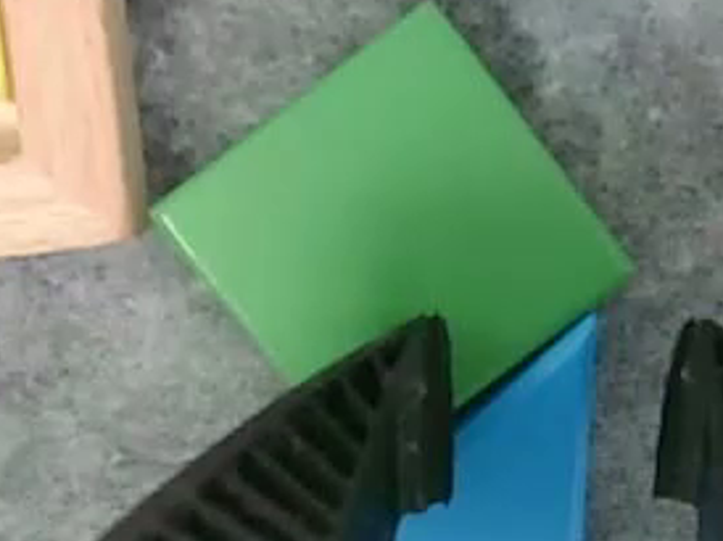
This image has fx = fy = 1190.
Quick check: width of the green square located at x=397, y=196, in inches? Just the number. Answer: 1.4
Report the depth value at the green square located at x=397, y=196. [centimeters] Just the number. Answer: 12.0
